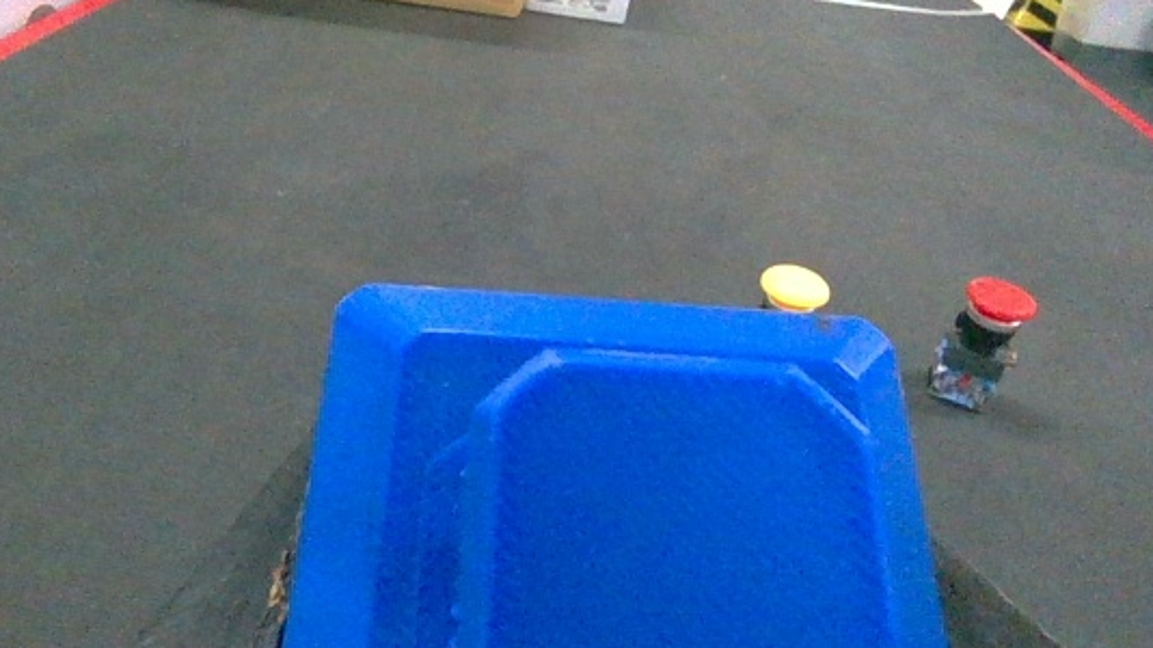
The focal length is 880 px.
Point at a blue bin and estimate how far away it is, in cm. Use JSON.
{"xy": [605, 521], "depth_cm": 6.4}
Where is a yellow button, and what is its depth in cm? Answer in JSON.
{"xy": [793, 288], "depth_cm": 50.8}
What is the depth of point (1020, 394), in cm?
57.0
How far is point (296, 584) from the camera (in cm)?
6.4
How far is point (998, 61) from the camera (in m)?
1.24
